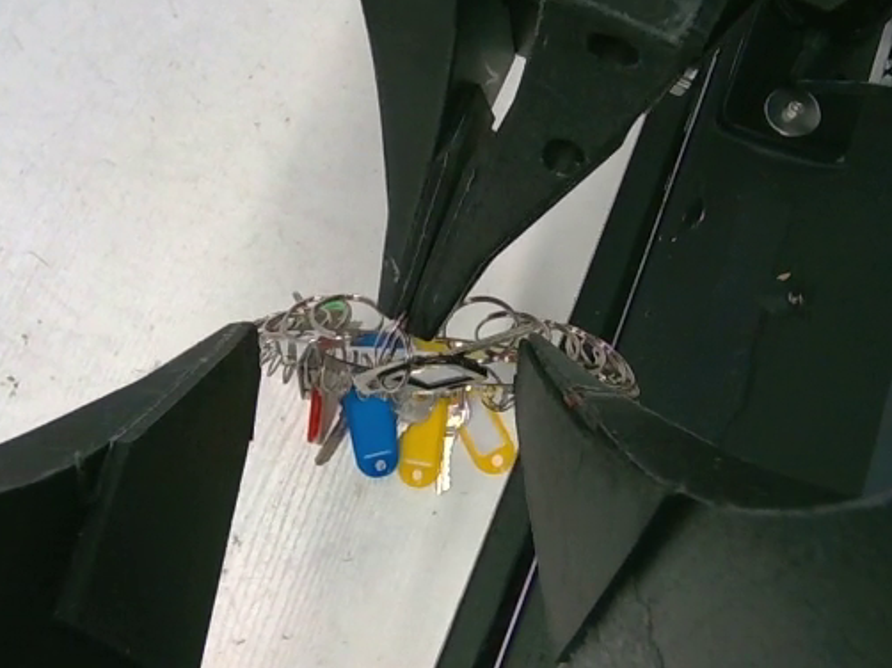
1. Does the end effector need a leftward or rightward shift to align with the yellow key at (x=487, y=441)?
Right
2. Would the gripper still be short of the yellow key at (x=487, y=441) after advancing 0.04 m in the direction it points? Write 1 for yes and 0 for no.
1
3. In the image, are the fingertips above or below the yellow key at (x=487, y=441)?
Above
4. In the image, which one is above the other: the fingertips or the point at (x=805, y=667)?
The fingertips
